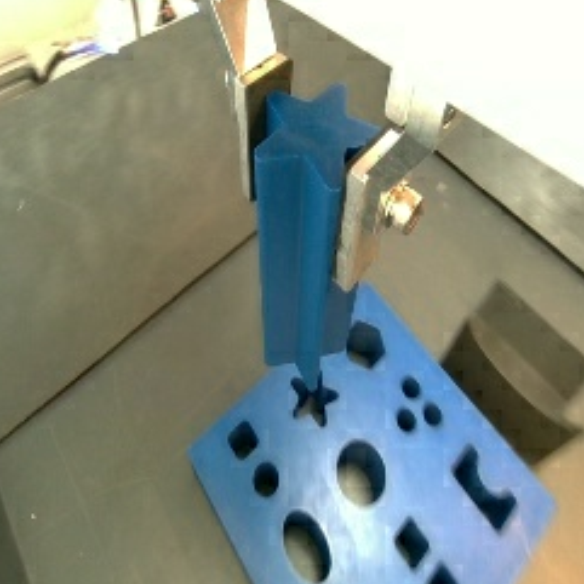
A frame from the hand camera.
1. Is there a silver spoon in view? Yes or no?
no
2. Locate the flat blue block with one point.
(x=388, y=548)
